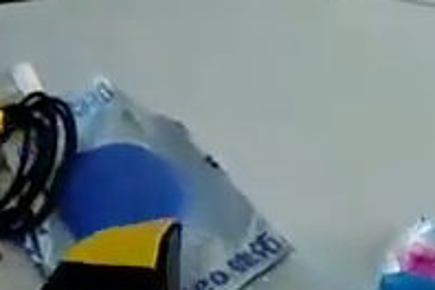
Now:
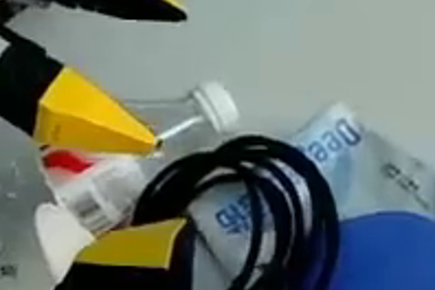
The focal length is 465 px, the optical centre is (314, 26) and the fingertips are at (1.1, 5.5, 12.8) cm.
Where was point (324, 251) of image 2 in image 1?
[64, 164]
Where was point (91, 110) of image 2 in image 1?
out of view
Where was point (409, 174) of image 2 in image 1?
[138, 119]
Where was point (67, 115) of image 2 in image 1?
out of view
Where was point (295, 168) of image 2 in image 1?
[58, 112]
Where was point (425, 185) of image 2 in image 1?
[146, 125]
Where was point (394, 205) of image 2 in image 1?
[123, 138]
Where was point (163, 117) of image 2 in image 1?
out of view
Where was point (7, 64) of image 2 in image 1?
out of view
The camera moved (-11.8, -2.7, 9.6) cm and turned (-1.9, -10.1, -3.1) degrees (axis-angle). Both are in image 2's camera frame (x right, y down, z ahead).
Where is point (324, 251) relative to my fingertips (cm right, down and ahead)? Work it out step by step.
Match in image 1: (64, 164)
Lens distortion: too large to triangulate
Depth by eye ≈ 18.4 cm
Right of the camera ≈ 0.4 cm
Down from the camera ≈ 9.7 cm
Offset = (right, down, depth) - fingertips = (0.4, 9.7, 18.4) - (1.1, 5.5, 12.8) = (-0.7, 4.2, 5.6) cm
Between the fingers? no
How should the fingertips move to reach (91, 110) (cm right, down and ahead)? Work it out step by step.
Match in image 1: out of view, so can't triangulate
Depth by eye ≈ 14.6 cm
Right of the camera ≈ -7.7 cm
Down from the camera ≈ 2.9 cm
Offset = (right, down, depth) - fingertips = (-7.7, 2.9, 14.6) - (1.1, 5.5, 12.8) = (-8.8, -2.6, 1.8) cm
Between the fingers? no
